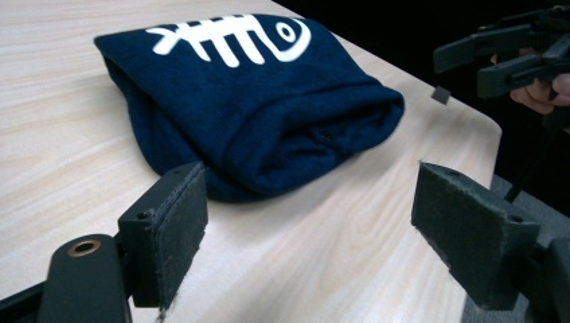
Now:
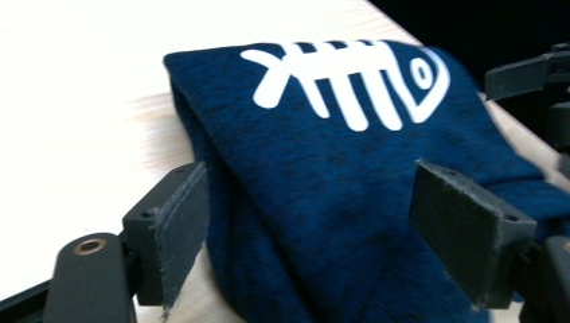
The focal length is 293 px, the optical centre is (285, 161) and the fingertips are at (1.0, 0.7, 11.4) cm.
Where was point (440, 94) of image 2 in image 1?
[304, 45]
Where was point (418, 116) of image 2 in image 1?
[283, 57]
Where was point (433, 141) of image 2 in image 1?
[296, 71]
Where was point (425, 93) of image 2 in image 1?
[290, 44]
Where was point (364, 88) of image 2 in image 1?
[237, 42]
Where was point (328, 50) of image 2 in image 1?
[208, 23]
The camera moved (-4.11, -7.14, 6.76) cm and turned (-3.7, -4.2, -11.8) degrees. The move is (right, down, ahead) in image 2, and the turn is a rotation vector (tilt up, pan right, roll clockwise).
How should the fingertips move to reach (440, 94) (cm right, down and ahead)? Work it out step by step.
Same point in image 1: (304, 45)
Lens distortion: small
Corrected for the turn = (304, 45) rotated by (3.7, 4.2, 11.8) degrees = (353, 30)
Disparity in x = 353 − 440 = -87 px
Pixels from centre = 353 − 285 = 68 px
Depth = (focal length × move right − pixels from centre × move ahead) ÷ disparity = (293 × (-4.11) − 68 × 6.76) ÷ (-87) = (-1204.23 − 459.68) ÷ (-87) = -1663.91 ÷ (-87) = 19.1 cm
Right of the camera = (x − centre x) × depth ÷ focal length = (440 − 285) × 19.1 ÷ 293 = 10.1 cm
Down from the camera = (y − centre y) × depth ÷ focal length = (94 − 161) × 19.1 ÷ 293 = -4.4 cm
From the fingertips = (right, down, depth) − fingertips = (10.1, -4.4, 19.1) − (1.0, 0.7, 11.4) = (9.1, -5.1, 7.7) cm
Between the fingers? no
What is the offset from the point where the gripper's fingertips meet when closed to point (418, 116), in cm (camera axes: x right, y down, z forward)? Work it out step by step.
Same point in image 1: (283, 57)
Lens distortion: small
Corrected for the turn = (283, 57) rotated by (3.7, 4.2, 11.8) degrees = (329, 39)
Disparity in x = 329 − 418 = -89 px
Pixels from centre = 329 − 285 = 44 px
Depth = (focal length × move right − pixels from centre × move ahead) ÷ disparity = (293 × (-4.11) − 44 × 6.76) ÷ (-89) = (-1204.23 − 297.44) ÷ (-89) = -1501.67 ÷ (-89) = 16.9 cm
Right of the camera = (x − centre x) × depth ÷ focal length = (418 − 285) × 16.9 ÷ 293 = 7.7 cm
Down from the camera = (y − centre y) × depth ÷ focal length = (116 − 161) × 16.9 ÷ 293 = -2.6 cm
From the fingertips = (right, down, depth) − fingertips = (7.7, -2.6, 16.9) − (1.0, 0.7, 11.4) = (6.7, -3.3, 5.5) cm
Between the fingers? no
